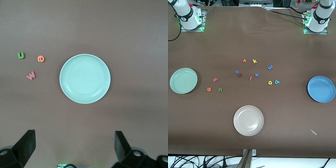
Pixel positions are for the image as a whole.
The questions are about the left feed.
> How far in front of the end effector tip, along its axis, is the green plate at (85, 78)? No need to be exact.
39 cm.
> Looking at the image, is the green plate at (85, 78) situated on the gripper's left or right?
Right.
